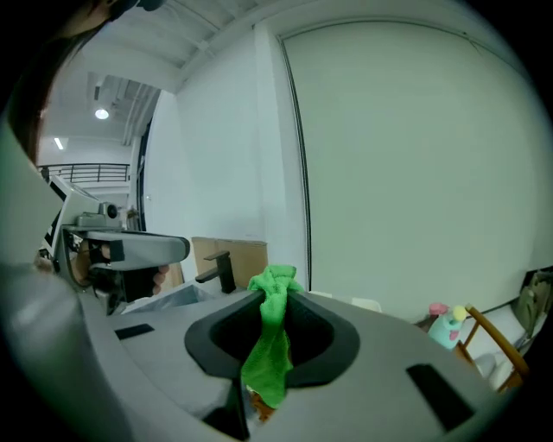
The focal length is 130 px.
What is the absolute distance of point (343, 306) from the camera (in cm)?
7.1

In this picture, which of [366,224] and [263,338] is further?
[366,224]

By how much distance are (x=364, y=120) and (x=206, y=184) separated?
89.2 cm

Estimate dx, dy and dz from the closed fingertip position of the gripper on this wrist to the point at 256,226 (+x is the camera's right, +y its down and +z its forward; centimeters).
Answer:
(-8.2, -4.0, 44.2)

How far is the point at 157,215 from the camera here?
3.997 feet

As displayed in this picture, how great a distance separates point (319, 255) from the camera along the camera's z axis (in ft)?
2.036

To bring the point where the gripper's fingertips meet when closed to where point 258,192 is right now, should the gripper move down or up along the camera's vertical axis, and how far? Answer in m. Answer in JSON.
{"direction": "up", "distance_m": 0.183}

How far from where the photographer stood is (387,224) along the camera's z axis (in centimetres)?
46.7

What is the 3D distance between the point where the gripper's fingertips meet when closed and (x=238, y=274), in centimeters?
53.4

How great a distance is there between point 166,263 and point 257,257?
1.376 ft

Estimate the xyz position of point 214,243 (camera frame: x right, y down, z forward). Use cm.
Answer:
(-33.6, 11.0, 65.8)

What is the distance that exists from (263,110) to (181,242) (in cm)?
59.9

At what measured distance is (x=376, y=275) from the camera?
0.501m

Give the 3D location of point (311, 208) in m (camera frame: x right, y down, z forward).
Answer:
(0.167, -0.073, 0.616)

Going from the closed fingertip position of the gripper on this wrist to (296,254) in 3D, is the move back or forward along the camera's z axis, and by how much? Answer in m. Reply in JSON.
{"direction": "forward", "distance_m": 0.422}

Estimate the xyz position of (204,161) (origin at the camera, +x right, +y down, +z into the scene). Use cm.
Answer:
(-44.8, -38.6, 69.4)

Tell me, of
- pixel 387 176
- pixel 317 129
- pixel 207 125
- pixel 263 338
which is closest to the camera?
pixel 263 338

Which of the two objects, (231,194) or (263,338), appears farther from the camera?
(231,194)

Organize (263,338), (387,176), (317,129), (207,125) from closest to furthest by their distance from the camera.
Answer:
(263,338) < (387,176) < (317,129) < (207,125)

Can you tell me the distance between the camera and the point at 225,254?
0.494 meters

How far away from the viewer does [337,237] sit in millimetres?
574

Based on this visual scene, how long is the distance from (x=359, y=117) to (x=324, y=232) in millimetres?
587

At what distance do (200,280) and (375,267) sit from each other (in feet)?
2.381

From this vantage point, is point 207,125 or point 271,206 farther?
point 207,125

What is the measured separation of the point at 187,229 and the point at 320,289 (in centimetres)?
97.1

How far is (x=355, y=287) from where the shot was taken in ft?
1.800

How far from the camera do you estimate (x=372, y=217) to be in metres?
0.494
